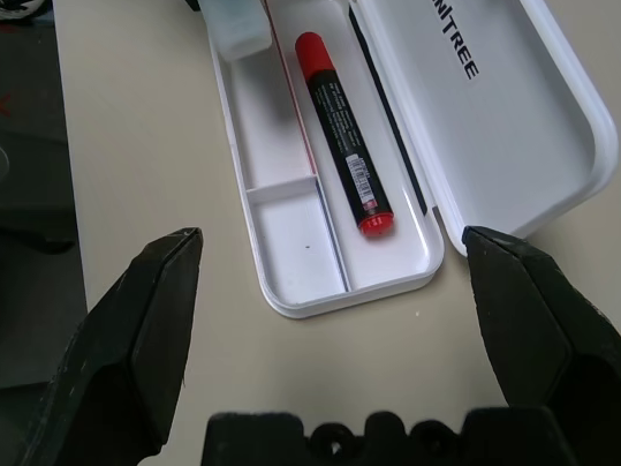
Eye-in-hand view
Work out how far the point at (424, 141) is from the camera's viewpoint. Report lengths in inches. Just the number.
9.0
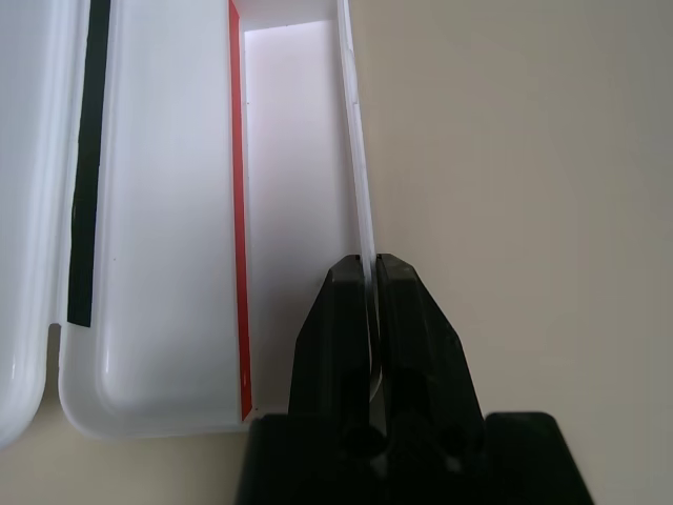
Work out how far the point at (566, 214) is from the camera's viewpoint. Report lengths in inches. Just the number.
4.9
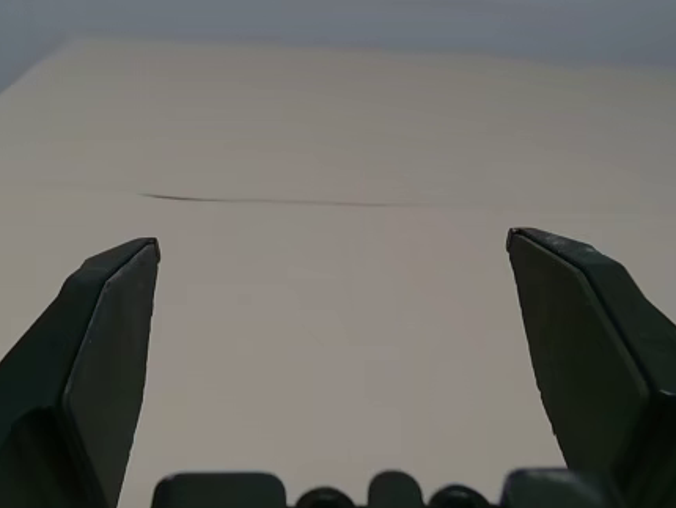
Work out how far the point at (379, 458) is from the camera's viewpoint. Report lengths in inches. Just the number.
9.8
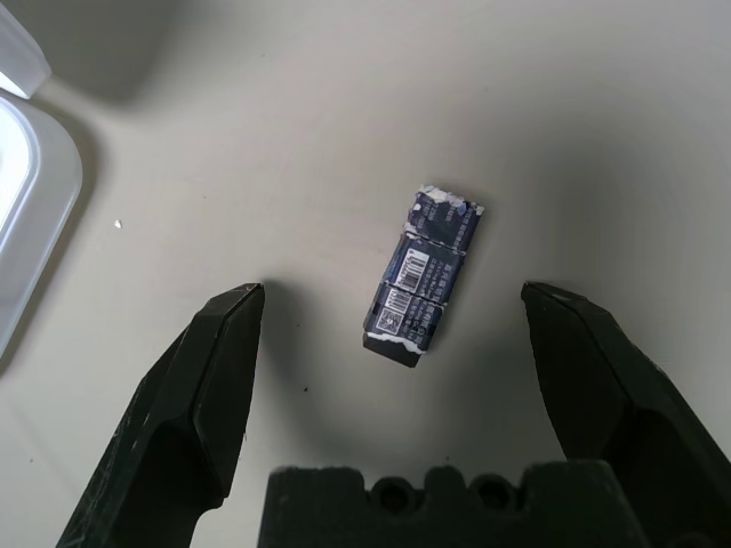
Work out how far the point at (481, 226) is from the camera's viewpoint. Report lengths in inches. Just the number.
4.8
